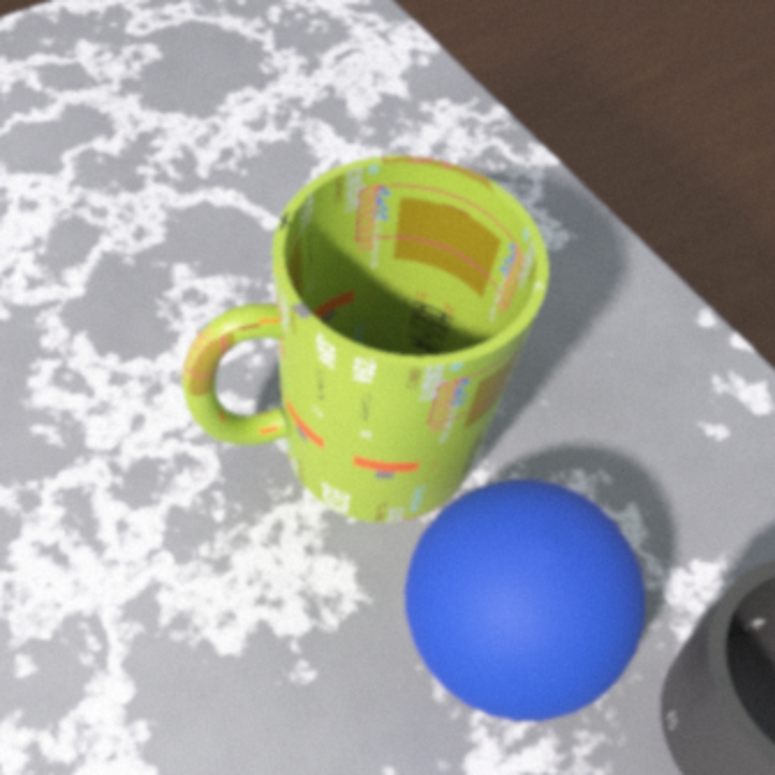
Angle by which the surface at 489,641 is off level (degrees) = 52
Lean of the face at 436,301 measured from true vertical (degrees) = 3
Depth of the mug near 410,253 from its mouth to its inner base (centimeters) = 9
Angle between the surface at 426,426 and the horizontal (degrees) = 87
